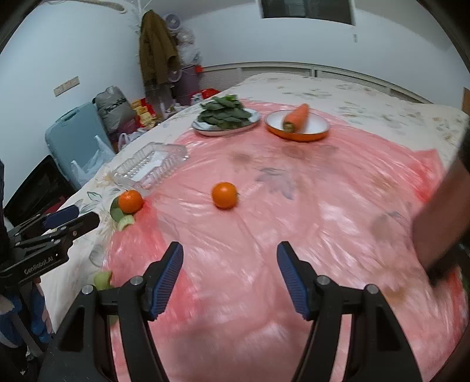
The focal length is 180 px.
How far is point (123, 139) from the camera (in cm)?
112.2
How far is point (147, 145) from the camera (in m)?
0.431
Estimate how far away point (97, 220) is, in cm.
16.0
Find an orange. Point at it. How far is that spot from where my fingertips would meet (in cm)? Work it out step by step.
Where the fingertips would meet: pixel (231, 246), depth ~ 12.9 cm
Orange: pixel (224, 194), depth ~ 25.2 cm
Ahead = object depth - fingertip depth = 25.2 - 12.9 = 12.3 cm
Right of the fingertips ~ -0.9 cm
Down from the fingertips ~ -4.0 cm
Distance = sqrt(ahead**2 + right**2 + down**2) = sqrt(12.3**2 + (-0.9)**2 + (-4.0)**2) = 13.0 cm
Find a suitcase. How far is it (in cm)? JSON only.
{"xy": [87, 122], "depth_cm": 92.3}
